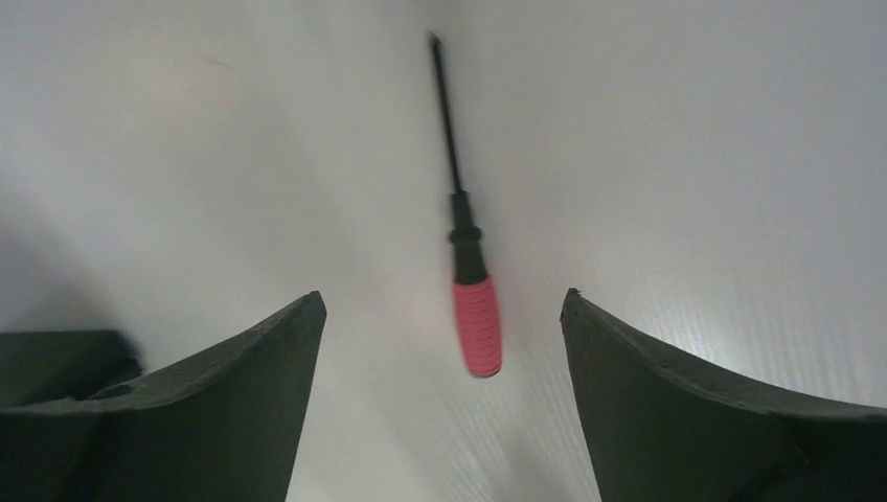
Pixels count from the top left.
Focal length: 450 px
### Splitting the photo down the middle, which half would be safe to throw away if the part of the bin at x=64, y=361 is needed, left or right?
right

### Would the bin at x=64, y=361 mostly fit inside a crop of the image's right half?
no

